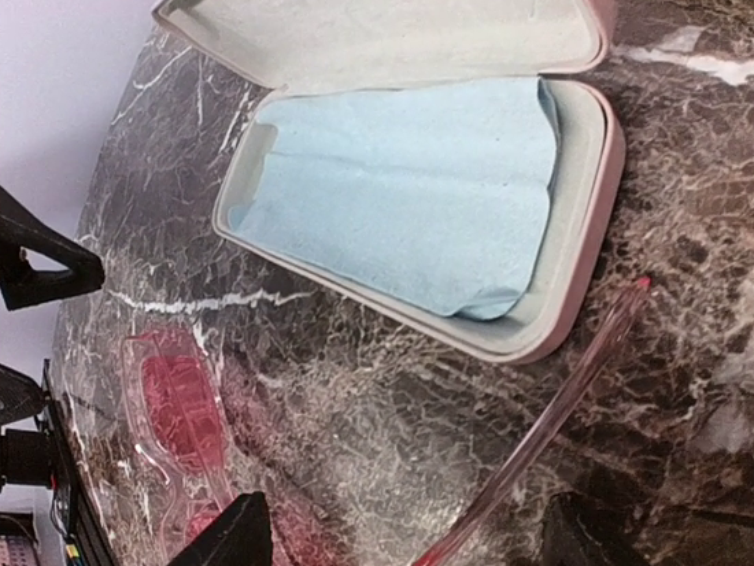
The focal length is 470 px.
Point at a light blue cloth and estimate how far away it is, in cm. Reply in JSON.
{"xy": [410, 192], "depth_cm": 14.0}
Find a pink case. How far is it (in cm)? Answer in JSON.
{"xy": [218, 26], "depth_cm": 16.0}
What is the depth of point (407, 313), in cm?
11.8
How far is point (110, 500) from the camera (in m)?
0.278
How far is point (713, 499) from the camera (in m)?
0.076
